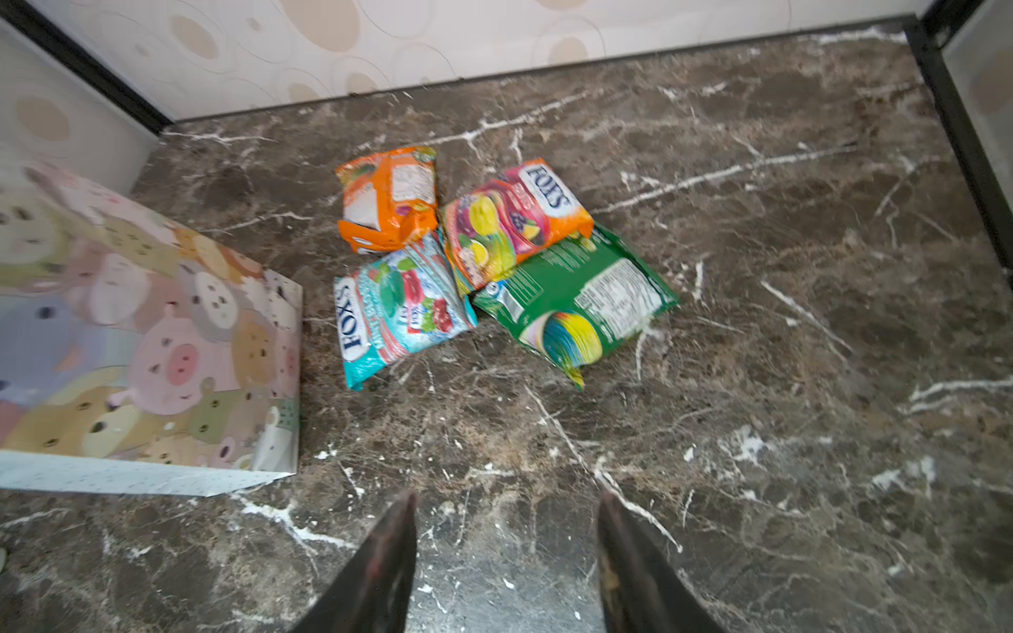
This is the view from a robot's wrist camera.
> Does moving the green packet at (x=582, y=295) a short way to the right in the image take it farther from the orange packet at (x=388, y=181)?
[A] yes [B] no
A
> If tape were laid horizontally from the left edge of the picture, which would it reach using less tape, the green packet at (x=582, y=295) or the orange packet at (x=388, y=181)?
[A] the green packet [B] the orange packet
B
